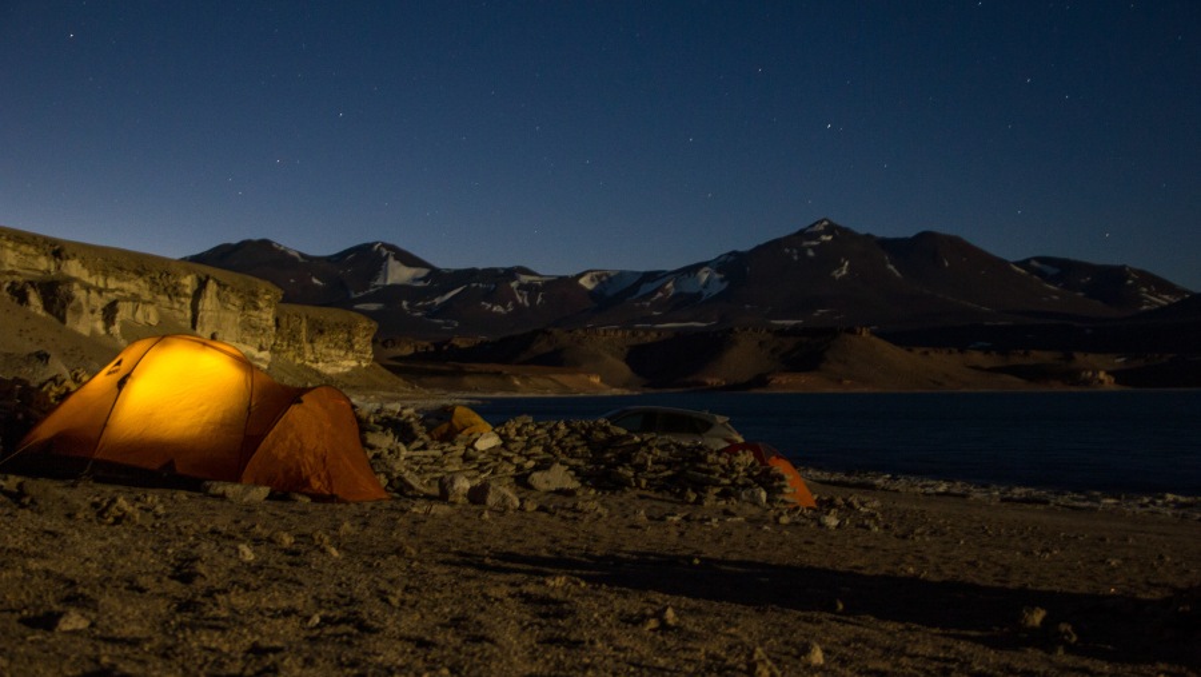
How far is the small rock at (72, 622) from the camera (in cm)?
546.9
